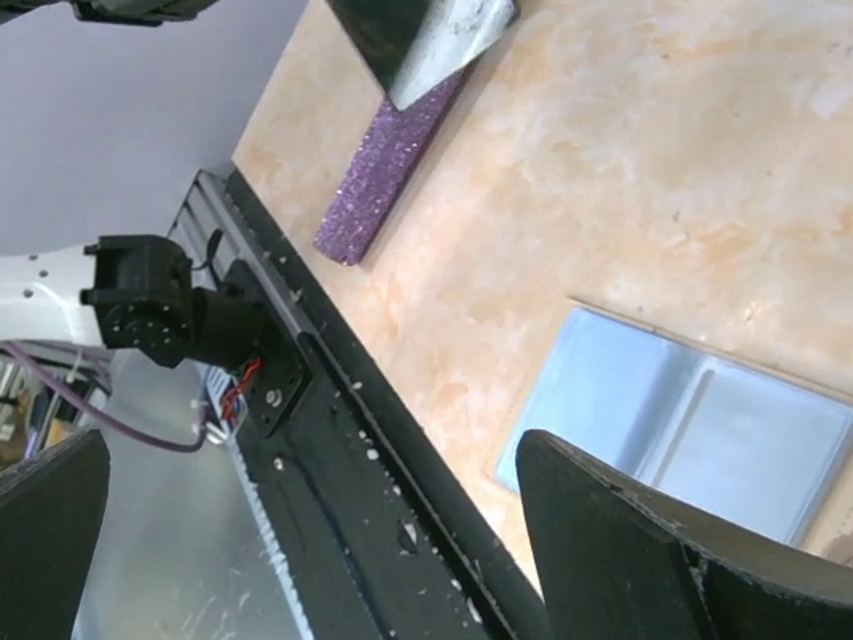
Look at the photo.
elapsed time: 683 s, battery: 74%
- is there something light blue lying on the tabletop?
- yes, there's a flat light blue item on it.
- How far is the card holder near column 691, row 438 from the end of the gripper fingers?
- The gap from the gripper tips to the card holder near column 691, row 438 is around 0.204 m.
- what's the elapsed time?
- the elapsed time is 683 s.
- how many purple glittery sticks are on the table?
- just one
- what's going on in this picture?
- a gripper's dark fingers are in front of a marbled tan tabletop with a glittery purple bar and a flat light blue folder-like item on it, next to a black metal rail and a white and black robot arm.
